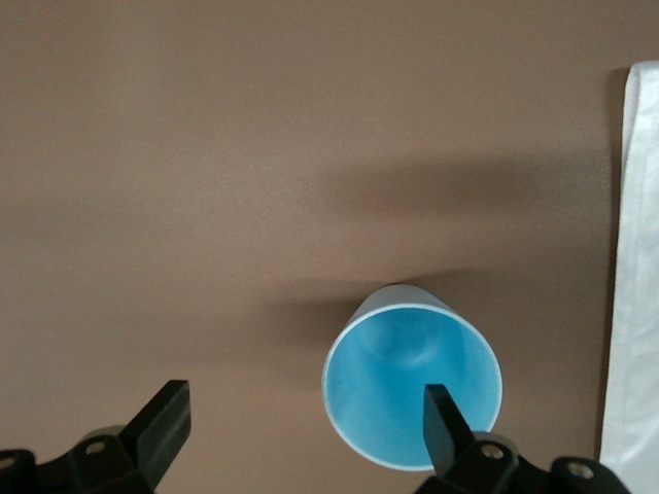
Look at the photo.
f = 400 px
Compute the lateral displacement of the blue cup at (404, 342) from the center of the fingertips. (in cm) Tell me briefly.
Around 5.6 cm right.
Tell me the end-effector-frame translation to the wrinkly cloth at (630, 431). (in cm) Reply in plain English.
19.3 cm right, 5.5 cm down and 7.5 cm forward to reach the wrinkly cloth.
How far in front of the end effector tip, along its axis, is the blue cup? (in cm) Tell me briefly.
About 8.9 cm.
